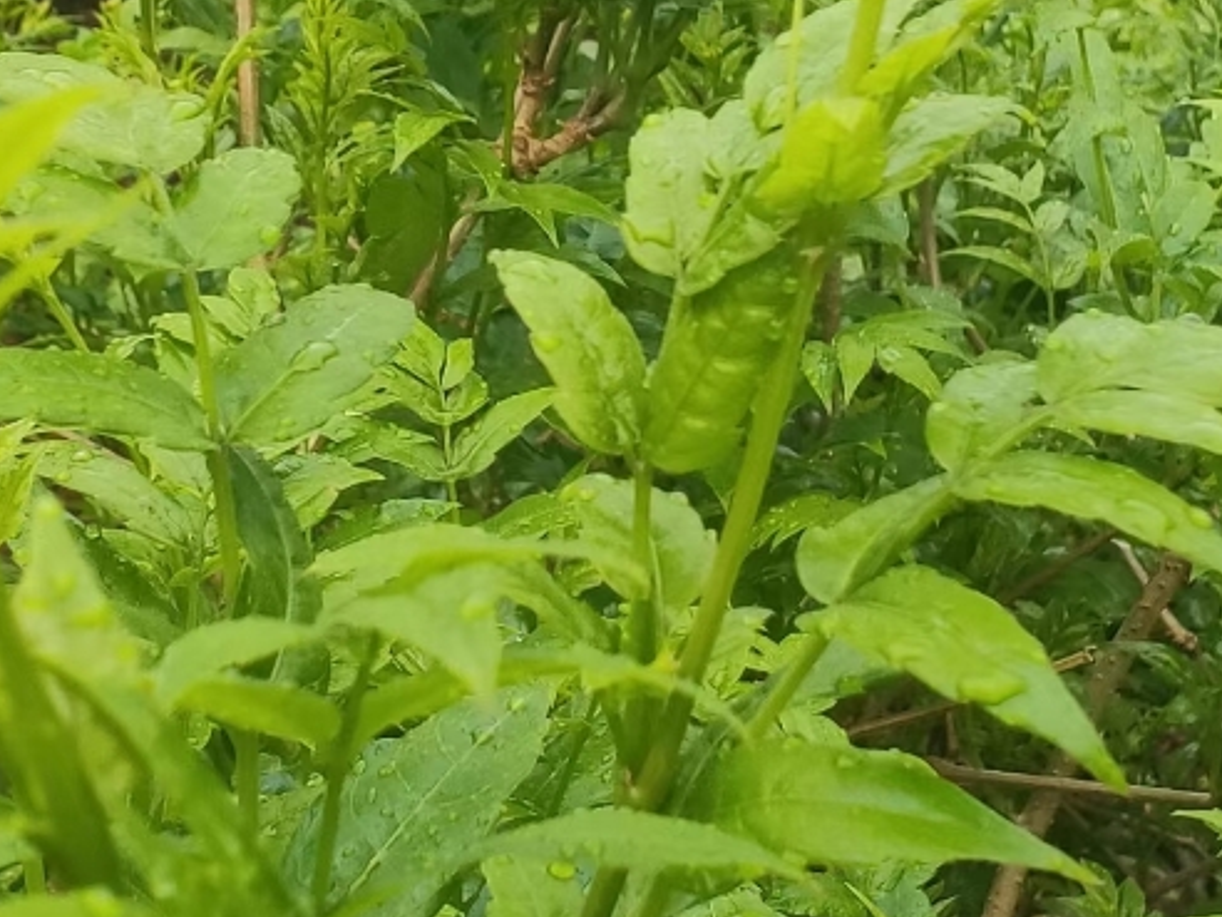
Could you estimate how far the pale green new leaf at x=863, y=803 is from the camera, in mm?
522
